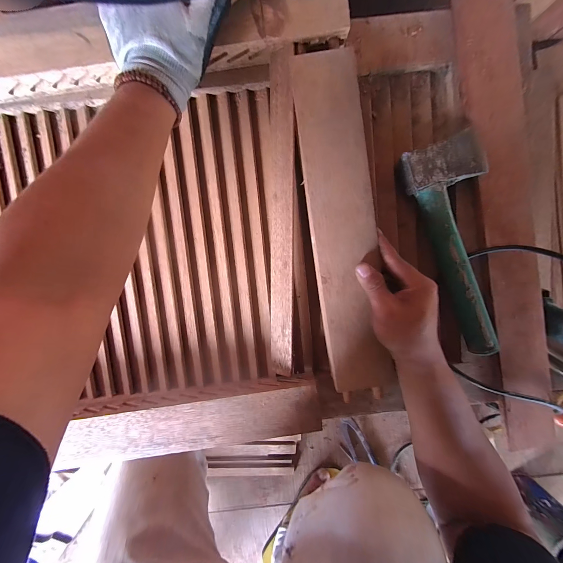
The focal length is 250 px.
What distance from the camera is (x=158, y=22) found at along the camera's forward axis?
219mm

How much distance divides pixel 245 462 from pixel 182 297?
15.70 inches

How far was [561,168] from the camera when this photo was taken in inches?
17.35

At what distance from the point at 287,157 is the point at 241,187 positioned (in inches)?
2.98

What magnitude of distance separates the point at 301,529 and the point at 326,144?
42.9cm

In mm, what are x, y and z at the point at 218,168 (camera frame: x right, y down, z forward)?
(-82, -148, 328)

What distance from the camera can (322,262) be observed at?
0.29 m

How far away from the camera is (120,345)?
347 mm

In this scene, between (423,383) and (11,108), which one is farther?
(11,108)

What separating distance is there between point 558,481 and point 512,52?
0.84 meters

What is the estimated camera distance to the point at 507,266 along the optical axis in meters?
0.31

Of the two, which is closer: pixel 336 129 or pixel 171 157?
pixel 336 129

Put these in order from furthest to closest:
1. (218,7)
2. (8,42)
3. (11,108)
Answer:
(11,108), (8,42), (218,7)

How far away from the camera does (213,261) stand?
340mm

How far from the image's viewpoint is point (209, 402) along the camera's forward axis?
1.006ft

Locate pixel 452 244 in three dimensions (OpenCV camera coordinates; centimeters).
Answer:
(20.1, -4.4, 29.5)

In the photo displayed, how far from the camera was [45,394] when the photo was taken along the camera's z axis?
140 mm

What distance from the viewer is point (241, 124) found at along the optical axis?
32.1 cm

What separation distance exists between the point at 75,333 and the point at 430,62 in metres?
0.46

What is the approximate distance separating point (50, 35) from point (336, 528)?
1.913ft

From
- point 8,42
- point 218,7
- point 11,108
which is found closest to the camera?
point 218,7

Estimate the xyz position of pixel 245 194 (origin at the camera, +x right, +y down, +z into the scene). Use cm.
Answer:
(-4.8, -11.7, 33.5)

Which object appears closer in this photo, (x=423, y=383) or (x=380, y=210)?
(x=423, y=383)
